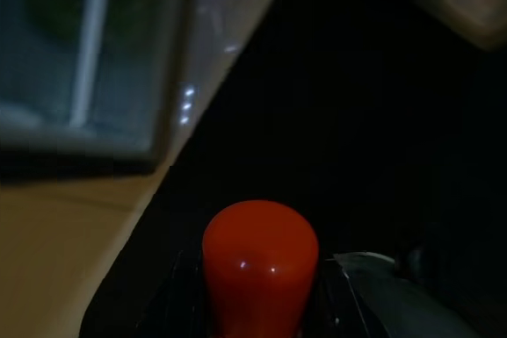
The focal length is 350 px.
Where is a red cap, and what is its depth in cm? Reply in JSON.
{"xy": [259, 245], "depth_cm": 7.3}
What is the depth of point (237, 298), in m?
0.073
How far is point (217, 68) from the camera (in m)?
0.580
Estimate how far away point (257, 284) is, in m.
0.070
